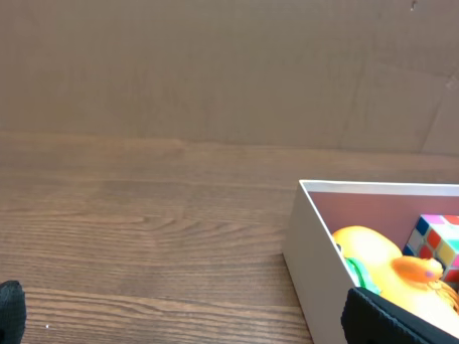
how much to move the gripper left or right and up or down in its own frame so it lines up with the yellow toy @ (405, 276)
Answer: Move 16.2 centimetres right and 9.6 centimetres down.
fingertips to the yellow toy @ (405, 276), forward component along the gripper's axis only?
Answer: 11.4 centimetres.
